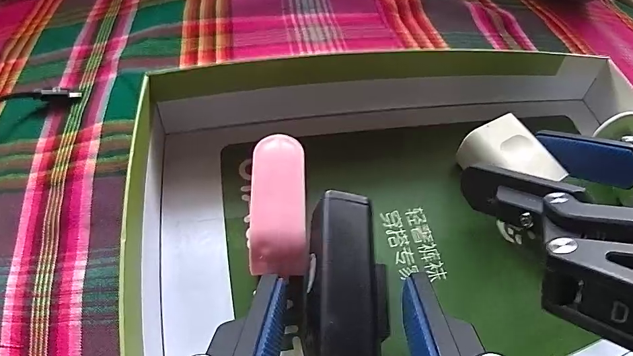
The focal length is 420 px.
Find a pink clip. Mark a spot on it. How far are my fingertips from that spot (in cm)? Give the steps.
Where the fingertips would meet: pixel (340, 286), depth ≈ 13.1 cm
Pink clip: pixel (276, 205), depth ≈ 12.9 cm
Forward = object depth − fingertip depth = 12.9 − 13.1 = -0.2 cm
Right of the fingertips ≈ -2.0 cm
Down from the fingertips ≈ -2.6 cm
Total distance = √(forward² + right² + down²) = √((-0.2)² + (-2.0)² + (-2.6)²) = 3.3 cm
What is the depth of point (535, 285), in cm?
14.7
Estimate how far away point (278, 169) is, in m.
0.14
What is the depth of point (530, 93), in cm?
20.5
